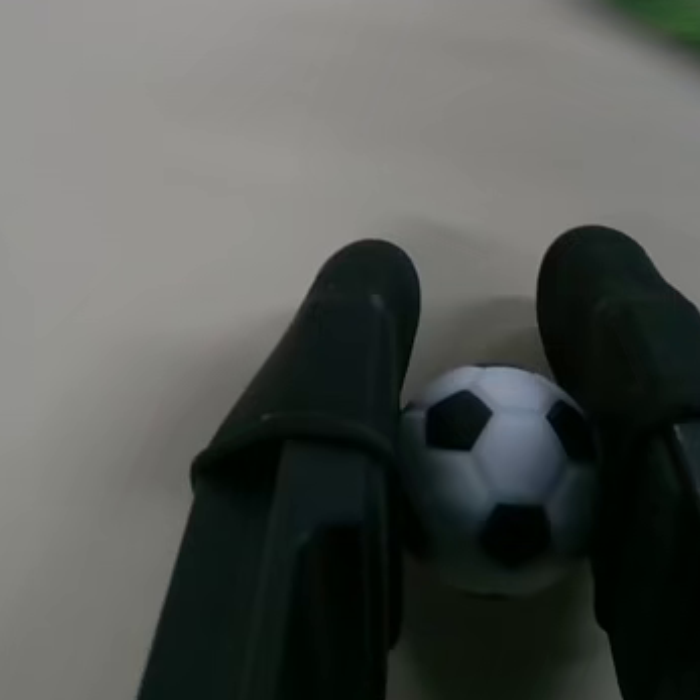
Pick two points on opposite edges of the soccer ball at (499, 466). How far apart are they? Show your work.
Real size ≈ 2.1 cm
Edges: (499, 366), (499, 594)
Size in the image = 594 − 366 = 228 px
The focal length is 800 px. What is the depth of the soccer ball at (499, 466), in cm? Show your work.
Distance from the camera = focal length × real size ÷ size in the image = 800 × 2.1 ÷ 228 = 7.4 cm
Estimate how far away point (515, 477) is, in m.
0.070
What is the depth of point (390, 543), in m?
0.061
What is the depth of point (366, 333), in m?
0.072
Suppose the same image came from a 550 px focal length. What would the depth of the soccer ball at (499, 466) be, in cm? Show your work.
Distance from the camera = focal length × real size ÷ size in the image = 550 × 2.1 ÷ 228 = 5.1 cm
